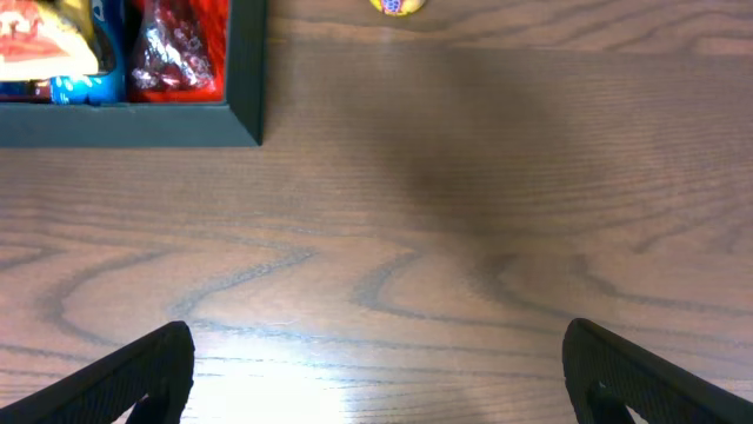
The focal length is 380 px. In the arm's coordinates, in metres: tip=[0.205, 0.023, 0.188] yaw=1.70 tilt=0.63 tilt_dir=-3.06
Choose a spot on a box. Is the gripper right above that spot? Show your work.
Box: at (126, 124)
Going straight down, the gripper lands at: (363, 309)
Error right in the picture ≈ -0.162 m
Error up in the picture ≈ 0.122 m
Picture right, in the arm's axes = (cos(yaw), sin(yaw)) = (cos(1.70), sin(1.70)) = (-0.129, 0.992)
Picture up, in the arm's axes = (-sin(yaw), cos(yaw)) = (-0.992, -0.129)
Move = error right × picture right + error up × picture up = -0.162 × (-0.129, 0.992) + 0.122 × (-0.992, -0.129) = (-0.100, -0.176) m
Target = tip + move = (0.205, 0.023) + (-0.100, -0.176) = (0.105, -0.153) m
Length of the move = √((-0.100)² + (-0.176)²) = 0.202 m
Lined up (within 0.02 m)? 0.202 ≥ 0.02, so no
